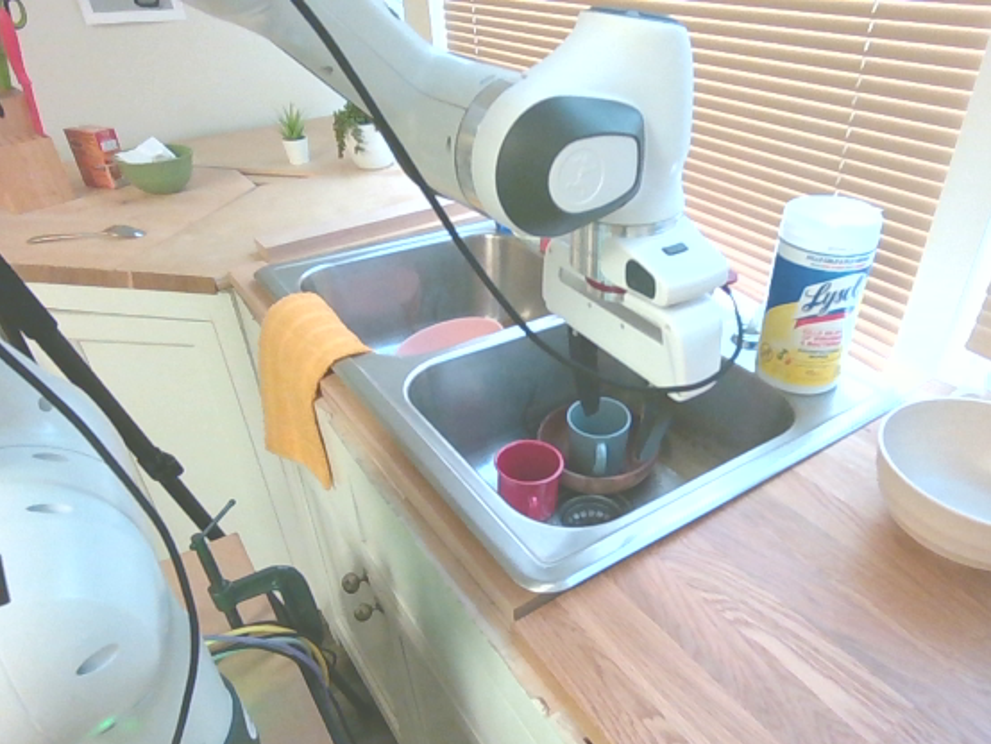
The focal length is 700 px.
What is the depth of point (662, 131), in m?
0.462
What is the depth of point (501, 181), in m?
0.416
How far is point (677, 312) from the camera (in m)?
0.499
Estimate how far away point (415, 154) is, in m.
0.481
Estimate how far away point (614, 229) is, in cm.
50.1
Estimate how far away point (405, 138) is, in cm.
47.8
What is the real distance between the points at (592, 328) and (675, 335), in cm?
11.6
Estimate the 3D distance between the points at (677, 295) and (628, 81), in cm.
13.9
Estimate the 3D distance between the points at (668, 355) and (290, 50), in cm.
31.3
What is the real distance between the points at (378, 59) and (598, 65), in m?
0.137
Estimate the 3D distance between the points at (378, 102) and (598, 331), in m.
0.245
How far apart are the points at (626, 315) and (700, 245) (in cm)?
8.0
